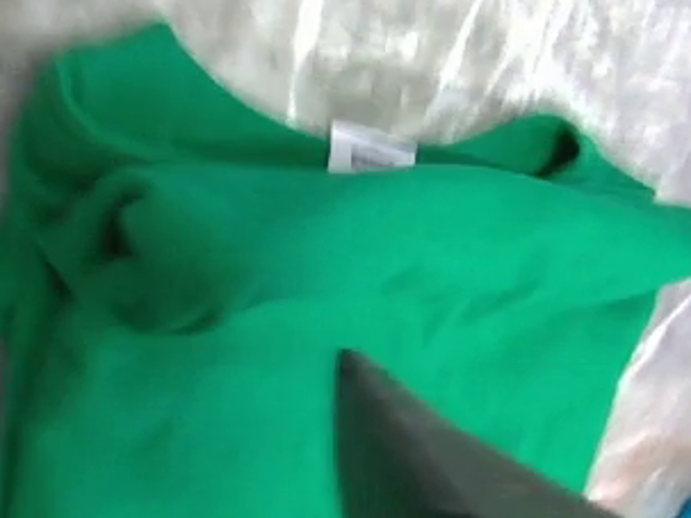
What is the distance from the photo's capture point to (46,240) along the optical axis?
17.2cm

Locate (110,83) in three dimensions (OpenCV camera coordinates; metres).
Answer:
(-0.049, -0.037, 0.182)

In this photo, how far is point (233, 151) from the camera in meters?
0.214

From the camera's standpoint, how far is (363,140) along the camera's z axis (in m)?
0.253

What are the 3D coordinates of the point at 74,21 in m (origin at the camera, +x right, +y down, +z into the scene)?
(-0.057, -0.050, 0.181)

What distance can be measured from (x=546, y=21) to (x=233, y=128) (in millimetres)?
130

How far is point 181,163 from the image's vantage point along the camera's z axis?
0.186m

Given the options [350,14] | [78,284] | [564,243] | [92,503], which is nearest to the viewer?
[78,284]

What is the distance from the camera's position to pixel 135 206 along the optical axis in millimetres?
167

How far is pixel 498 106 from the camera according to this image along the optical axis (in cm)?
29.5

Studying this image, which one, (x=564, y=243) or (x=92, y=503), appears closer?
(x=92, y=503)

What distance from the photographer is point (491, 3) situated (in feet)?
0.900

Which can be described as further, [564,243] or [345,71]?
[564,243]

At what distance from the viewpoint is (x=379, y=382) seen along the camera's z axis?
0.424 feet

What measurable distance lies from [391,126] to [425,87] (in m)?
0.016

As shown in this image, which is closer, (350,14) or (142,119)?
(142,119)

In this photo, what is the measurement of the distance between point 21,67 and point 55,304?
0.051 metres

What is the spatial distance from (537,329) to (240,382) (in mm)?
118

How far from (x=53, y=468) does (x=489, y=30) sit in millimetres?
179

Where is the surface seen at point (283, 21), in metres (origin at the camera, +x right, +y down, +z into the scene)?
(-0.016, -0.059, 0.221)

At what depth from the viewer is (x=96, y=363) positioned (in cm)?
19.8

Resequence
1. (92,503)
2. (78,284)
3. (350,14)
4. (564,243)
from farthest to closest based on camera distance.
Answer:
1. (564,243)
2. (350,14)
3. (92,503)
4. (78,284)

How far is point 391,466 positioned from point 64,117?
103 millimetres
